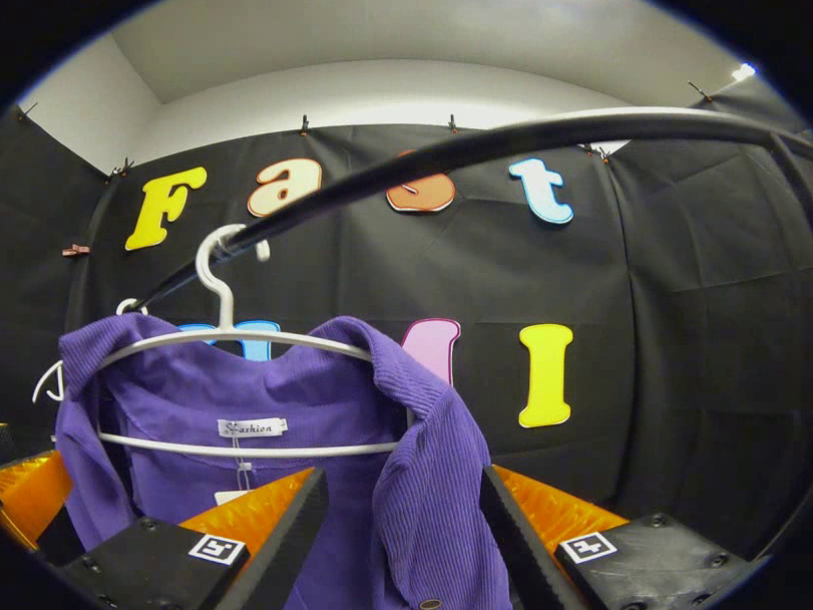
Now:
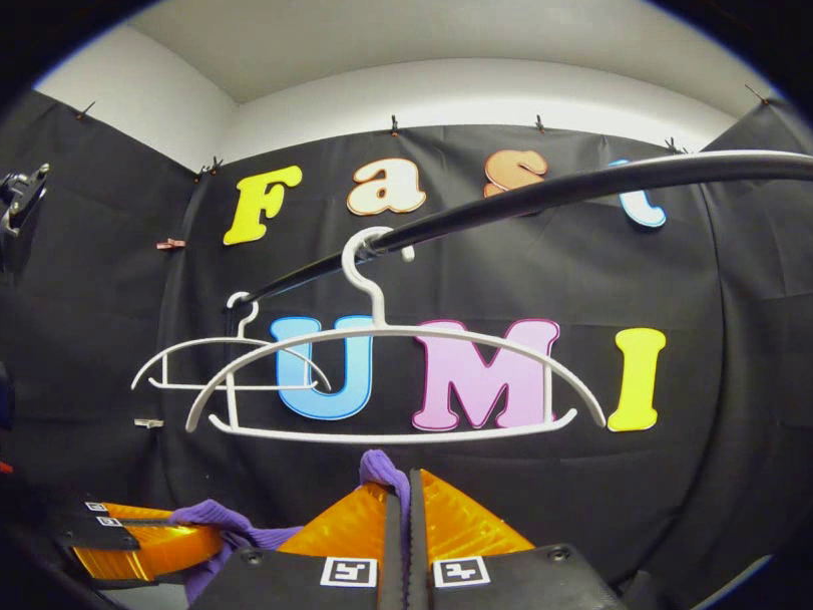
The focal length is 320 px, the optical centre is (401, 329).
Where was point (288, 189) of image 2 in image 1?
[191, 191]
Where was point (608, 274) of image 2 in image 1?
[511, 271]
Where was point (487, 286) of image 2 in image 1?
[386, 287]
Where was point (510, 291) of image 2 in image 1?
[410, 291]
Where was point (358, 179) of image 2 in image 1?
[261, 180]
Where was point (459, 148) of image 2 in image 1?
[365, 148]
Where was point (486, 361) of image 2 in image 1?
hidden
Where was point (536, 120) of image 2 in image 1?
[449, 120]
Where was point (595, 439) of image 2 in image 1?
[509, 436]
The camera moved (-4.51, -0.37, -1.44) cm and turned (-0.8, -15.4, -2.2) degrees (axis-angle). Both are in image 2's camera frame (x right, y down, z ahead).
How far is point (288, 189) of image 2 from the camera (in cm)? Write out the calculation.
Match in image 1: (191, 191)
Lens distortion: too large to triangulate
Estimated depth ≈ 90.7 cm
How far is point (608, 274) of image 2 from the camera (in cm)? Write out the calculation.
Match in image 1: (511, 271)
Lens distortion: too large to triangulate
Estimated depth ≈ 70.4 cm
